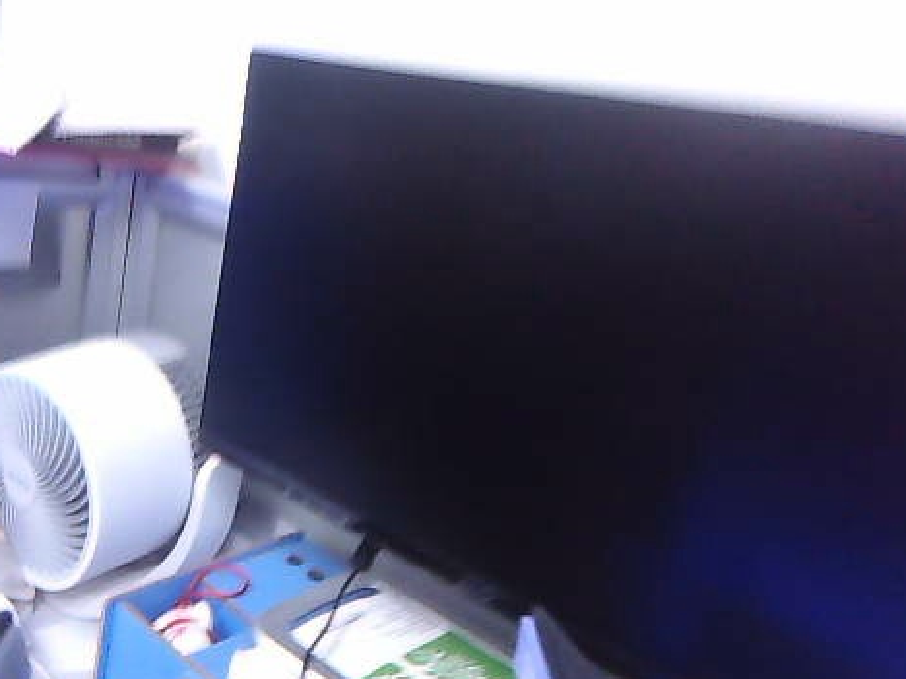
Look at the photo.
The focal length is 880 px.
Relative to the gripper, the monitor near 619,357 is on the right.
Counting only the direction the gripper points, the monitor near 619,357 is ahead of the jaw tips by 33.6 centimetres.
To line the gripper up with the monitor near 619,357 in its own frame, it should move 14.9 centimetres right and 22.0 centimetres down.
